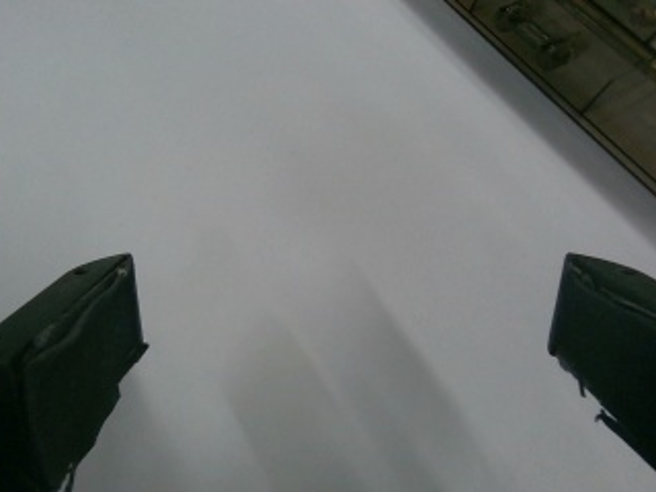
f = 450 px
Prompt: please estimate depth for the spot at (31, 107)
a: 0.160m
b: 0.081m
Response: a: 0.160m

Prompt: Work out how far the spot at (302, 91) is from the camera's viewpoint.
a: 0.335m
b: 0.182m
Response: b: 0.182m

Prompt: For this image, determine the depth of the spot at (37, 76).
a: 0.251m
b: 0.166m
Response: b: 0.166m

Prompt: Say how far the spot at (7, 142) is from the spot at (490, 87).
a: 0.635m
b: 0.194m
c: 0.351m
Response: b: 0.194m

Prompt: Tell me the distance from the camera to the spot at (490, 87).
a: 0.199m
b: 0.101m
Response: a: 0.199m

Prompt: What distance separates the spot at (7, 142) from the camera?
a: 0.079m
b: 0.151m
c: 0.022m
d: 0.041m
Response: b: 0.151m

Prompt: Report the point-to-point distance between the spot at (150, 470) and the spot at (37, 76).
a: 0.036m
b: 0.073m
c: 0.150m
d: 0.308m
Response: c: 0.150m

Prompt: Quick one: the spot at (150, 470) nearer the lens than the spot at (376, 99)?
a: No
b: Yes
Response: b: Yes

